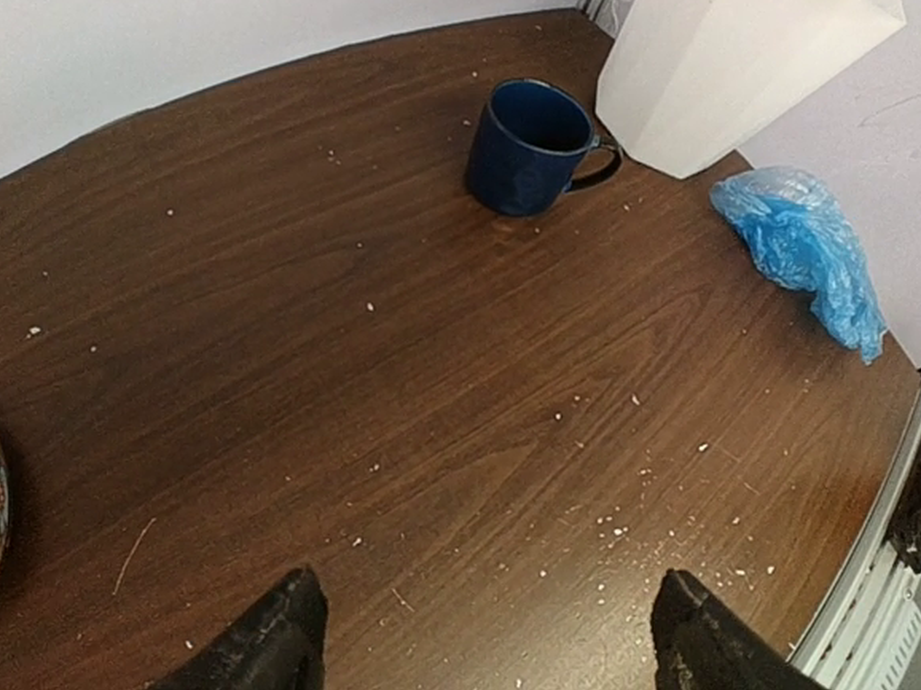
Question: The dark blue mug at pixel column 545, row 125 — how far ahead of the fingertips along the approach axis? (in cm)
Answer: Close to 40.3 cm.

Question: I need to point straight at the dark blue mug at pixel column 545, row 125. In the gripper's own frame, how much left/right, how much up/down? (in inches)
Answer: Go 1.9 in to the right and 2.5 in up.

